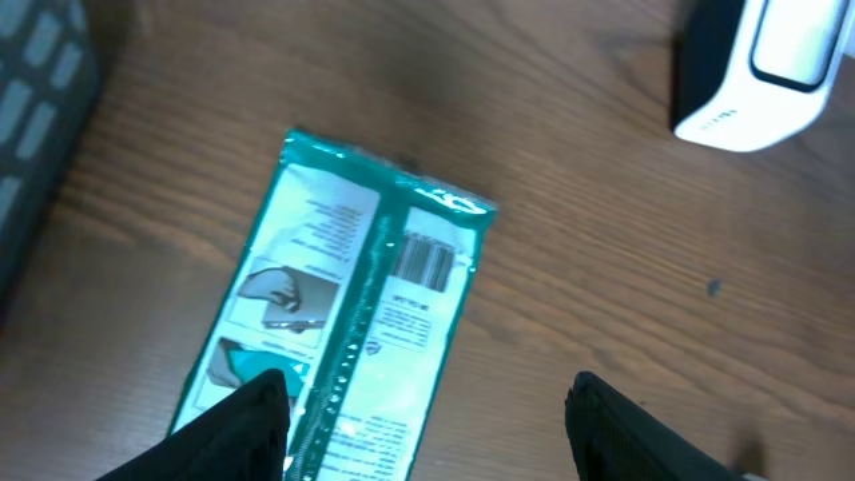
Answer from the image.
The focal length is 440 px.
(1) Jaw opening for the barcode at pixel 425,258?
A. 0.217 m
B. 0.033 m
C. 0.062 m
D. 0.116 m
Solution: B
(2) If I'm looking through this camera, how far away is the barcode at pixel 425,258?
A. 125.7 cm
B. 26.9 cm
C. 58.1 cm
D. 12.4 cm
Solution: B
